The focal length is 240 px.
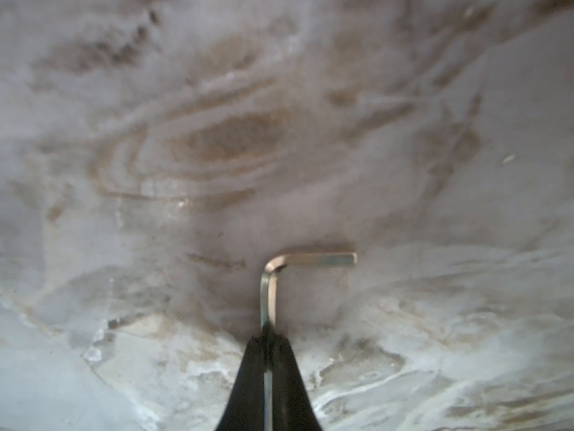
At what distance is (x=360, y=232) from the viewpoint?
0.244ft

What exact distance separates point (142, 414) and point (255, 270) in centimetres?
9.8

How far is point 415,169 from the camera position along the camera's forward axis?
0.067 metres

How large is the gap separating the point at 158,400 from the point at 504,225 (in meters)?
0.148

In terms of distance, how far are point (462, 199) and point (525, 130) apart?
20 mm

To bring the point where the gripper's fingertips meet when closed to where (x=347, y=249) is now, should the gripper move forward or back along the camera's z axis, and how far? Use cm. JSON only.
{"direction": "back", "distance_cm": 1.8}

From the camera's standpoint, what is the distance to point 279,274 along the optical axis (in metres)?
0.079

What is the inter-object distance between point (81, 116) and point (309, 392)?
0.413 feet

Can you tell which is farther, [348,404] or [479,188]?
[348,404]

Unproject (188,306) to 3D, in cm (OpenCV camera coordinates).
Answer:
(-3.5, 3.0, 8.2)

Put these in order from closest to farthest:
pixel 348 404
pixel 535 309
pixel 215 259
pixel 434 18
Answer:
pixel 434 18 < pixel 215 259 < pixel 535 309 < pixel 348 404

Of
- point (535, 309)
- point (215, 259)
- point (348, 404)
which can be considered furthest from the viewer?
point (348, 404)

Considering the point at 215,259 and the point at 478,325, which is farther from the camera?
the point at 478,325

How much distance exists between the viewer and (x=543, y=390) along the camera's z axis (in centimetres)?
12.3

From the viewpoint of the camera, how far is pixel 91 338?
85mm

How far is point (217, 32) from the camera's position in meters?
0.049

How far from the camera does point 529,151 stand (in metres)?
0.068

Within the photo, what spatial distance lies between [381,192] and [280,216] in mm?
29

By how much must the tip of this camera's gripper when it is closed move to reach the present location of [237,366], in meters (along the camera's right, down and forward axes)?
(-0.014, 0.008, 0.003)

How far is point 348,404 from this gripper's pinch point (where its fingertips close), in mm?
53

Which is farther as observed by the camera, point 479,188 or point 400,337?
point 400,337

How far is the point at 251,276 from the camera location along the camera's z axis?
7.8 centimetres

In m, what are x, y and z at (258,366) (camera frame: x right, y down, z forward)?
(-0.009, 0.045, 0.078)

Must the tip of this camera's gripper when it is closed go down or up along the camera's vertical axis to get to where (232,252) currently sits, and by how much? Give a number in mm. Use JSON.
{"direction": "up", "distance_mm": 40}

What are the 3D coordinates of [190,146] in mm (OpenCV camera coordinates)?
(-24, -16, 59)

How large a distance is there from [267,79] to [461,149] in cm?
5.2

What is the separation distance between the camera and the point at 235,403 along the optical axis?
0.208ft
